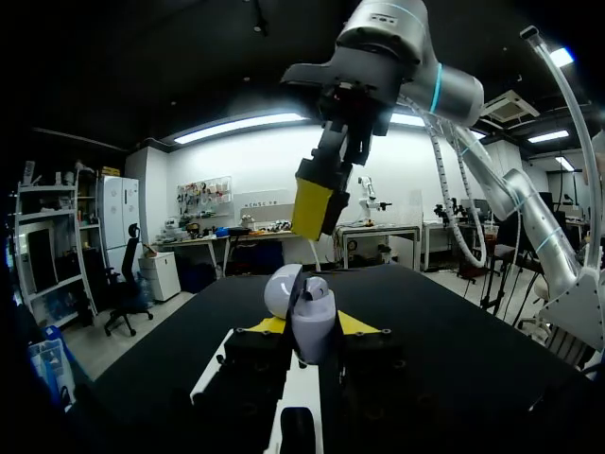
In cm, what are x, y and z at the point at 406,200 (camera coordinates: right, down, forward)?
(144.5, -61.5, 296.1)

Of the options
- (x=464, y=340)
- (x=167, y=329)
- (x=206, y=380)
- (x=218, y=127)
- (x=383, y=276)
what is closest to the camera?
(x=206, y=380)

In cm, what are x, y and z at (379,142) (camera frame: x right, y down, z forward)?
(105.5, -160.5, 295.7)

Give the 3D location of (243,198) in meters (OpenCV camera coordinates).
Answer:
(-1.174, -0.642, 3.017)

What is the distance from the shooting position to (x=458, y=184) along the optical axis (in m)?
3.006

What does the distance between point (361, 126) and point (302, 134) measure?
130.60 inches

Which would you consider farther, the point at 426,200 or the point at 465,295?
the point at 426,200

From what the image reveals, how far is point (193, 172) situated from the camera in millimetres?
2970

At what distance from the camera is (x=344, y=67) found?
115mm

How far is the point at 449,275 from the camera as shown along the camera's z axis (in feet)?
7.852

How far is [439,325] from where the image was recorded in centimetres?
28.6

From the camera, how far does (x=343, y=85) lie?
0.109m

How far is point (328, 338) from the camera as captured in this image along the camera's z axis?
0.103 m

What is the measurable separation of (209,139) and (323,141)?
385.0 cm

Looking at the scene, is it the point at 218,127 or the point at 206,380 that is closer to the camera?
the point at 206,380

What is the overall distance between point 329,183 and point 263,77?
335.3cm

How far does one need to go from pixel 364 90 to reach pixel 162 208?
3987 mm

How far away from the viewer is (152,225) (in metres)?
2.567

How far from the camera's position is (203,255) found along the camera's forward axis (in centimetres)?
292.4

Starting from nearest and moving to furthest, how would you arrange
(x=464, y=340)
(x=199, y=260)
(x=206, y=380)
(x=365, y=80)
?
1. (x=365, y=80)
2. (x=206, y=380)
3. (x=464, y=340)
4. (x=199, y=260)

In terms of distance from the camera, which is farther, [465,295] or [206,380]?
[465,295]

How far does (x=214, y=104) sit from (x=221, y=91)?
259 mm

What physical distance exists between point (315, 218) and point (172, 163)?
4242 mm
